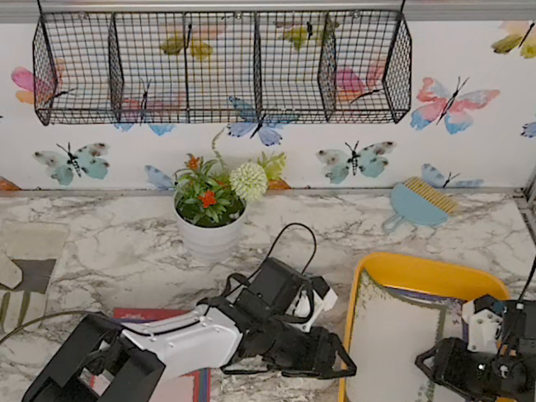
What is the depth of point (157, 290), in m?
1.092
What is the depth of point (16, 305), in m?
1.055
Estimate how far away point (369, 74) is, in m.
1.020
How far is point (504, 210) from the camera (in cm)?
122.0
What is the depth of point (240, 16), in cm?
95.1
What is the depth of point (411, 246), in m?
1.156
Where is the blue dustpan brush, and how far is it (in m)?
(415, 204), 1.218 m
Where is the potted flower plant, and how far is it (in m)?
(211, 198), 1.017 m
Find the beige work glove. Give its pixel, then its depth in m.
(7, 293), 1.073 m
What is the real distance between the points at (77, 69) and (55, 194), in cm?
31.4
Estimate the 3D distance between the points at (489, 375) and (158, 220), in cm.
63.6
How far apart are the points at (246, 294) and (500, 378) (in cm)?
32.3
